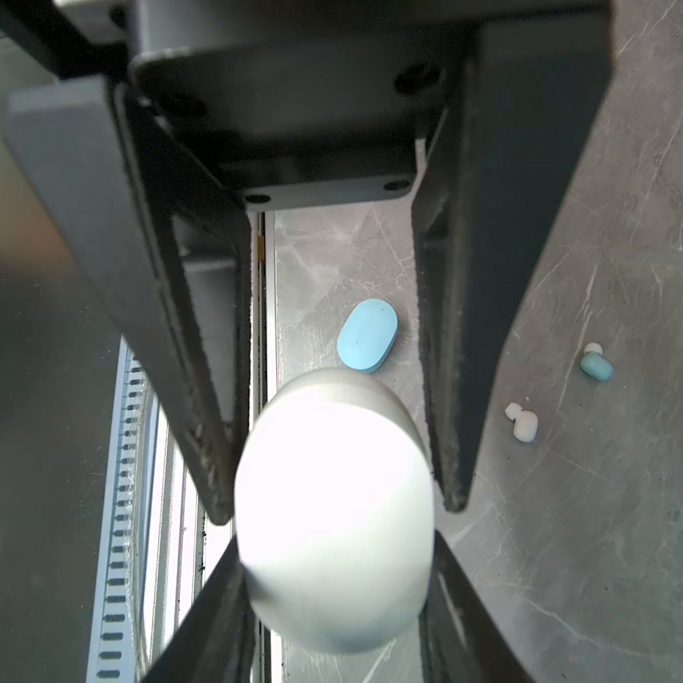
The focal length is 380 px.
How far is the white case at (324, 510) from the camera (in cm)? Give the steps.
True size ≈ 3.9 cm
Edges: (234, 510), (434, 510)
Size in pixels = 434 − 234 = 200 px
Distance = focal length × true size / size in pixels = 380 × 3.9 / 200 = 7.4 cm
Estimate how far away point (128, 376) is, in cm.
35.8
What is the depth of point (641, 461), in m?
0.272
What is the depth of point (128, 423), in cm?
34.3
